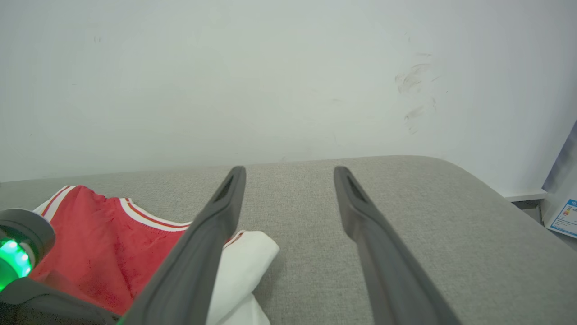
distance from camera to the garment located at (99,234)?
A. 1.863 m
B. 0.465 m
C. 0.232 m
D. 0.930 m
C.
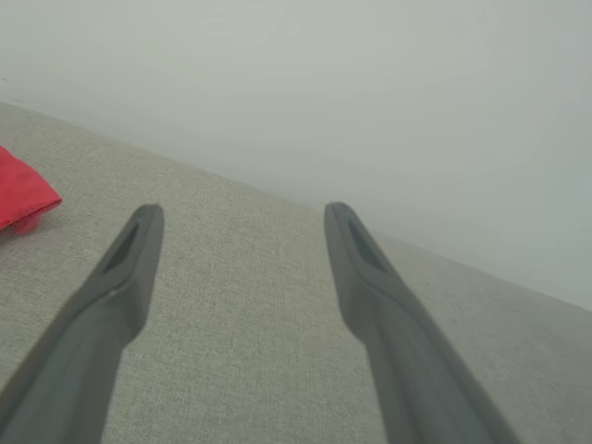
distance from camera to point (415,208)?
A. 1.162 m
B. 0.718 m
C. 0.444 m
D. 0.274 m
B.
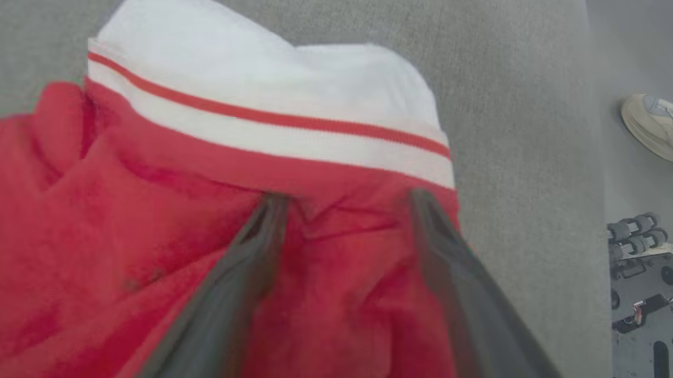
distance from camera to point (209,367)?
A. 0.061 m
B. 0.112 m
A.
